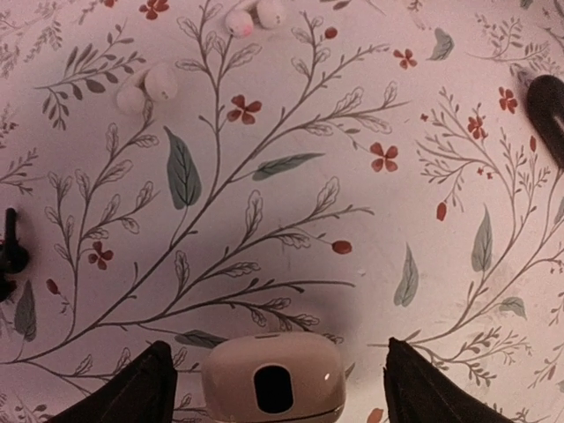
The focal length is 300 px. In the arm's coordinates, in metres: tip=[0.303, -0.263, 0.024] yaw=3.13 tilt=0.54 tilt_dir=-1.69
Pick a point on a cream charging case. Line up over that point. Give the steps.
Cream charging case: pixel (285, 376)
Going straight down, the gripper lands at: (279, 359)
Gap right in the image: about 0.002 m
Gap up in the image: about -0.005 m
Image right, in the arm's axes = (cos(yaw), sin(yaw)) = (cos(3.13), sin(3.13)) = (-1.000, 0.012)
Image up, in the arm's axes = (-sin(yaw), cos(yaw)) = (-0.012, -1.000)
Move = gap right * image right + gap up * image up = 0.002 * (-1.000, 0.012) + (-0.005) * (-0.012, -1.000) = (-0.002, 0.005) m
Target = tip + move = (0.303, -0.263) + (-0.002, 0.005) = (0.301, -0.258) m
Length of the move = sqrt((-0.002)^2 + 0.005^2) = 0.005 m
Lined up to begin with (within 0.02 m)? 0.005 < 0.02, so yes
